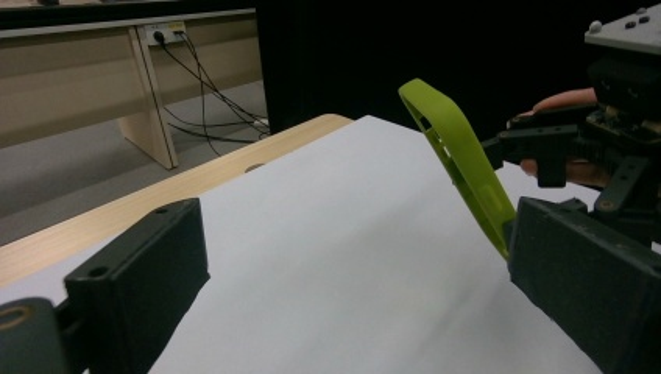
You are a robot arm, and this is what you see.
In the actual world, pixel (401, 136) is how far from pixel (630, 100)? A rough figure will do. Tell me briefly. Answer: It comes to 15 inches.
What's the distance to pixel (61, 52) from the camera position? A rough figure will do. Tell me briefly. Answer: About 49 inches from the camera.
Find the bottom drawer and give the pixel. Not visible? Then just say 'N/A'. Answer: N/A
